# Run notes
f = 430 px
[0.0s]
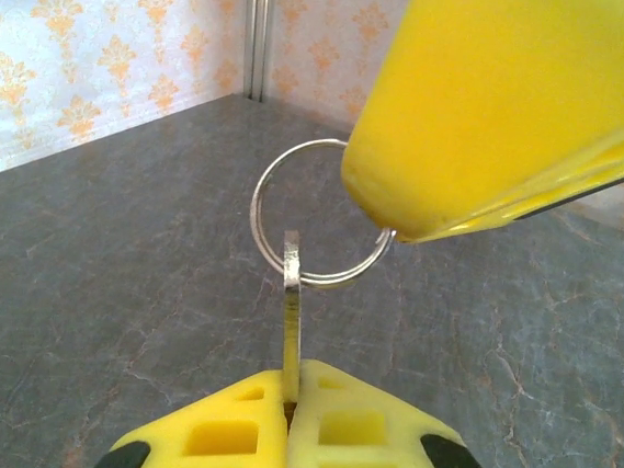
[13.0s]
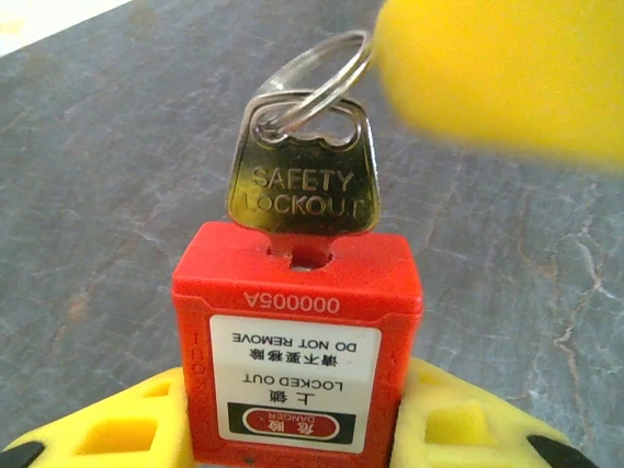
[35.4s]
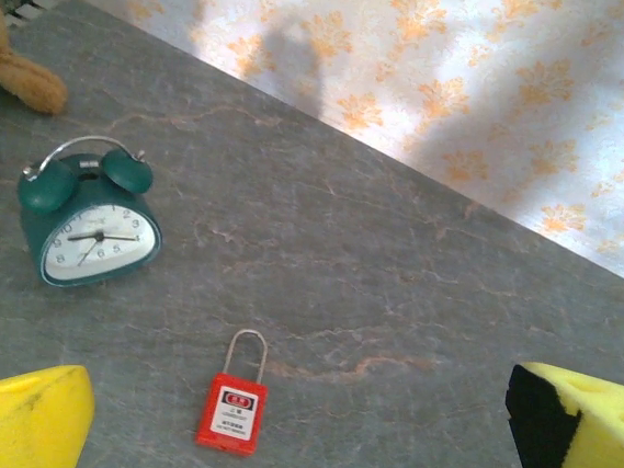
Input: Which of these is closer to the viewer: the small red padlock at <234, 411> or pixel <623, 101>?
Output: The small red padlock at <234, 411>.
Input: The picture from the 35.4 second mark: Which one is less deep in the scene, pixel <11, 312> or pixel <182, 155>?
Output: Pixel <11, 312>.
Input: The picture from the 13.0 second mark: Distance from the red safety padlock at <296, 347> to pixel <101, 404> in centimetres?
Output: 3.5 cm.
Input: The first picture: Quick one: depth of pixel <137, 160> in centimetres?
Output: 53.3 cm.
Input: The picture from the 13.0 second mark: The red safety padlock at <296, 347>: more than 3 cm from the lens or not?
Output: Yes.
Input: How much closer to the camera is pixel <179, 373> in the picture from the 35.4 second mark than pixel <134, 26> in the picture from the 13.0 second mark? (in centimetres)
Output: 15.6 cm.
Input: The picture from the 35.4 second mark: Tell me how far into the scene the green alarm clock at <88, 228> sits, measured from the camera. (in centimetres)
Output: 28.6 cm.
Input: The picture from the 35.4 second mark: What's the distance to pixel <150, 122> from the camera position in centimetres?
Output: 42.9 cm.
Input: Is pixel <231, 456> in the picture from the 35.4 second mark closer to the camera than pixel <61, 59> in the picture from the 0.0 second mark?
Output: Yes.
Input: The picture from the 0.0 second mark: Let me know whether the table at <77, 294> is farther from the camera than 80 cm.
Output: No.
